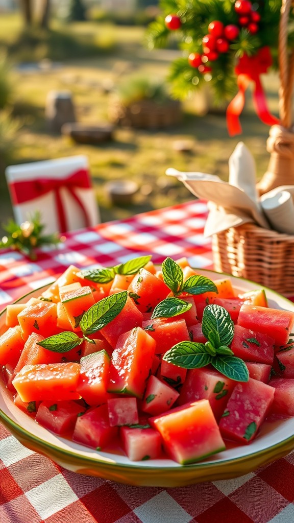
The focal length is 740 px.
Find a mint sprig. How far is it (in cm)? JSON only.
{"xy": [88, 323], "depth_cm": 57.6}
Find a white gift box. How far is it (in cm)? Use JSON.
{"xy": [54, 193], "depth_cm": 112.2}
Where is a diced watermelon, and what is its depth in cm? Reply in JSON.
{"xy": [189, 432], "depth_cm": 52.3}
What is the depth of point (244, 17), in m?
0.811
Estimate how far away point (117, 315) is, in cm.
58.3
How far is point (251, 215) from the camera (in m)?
0.756
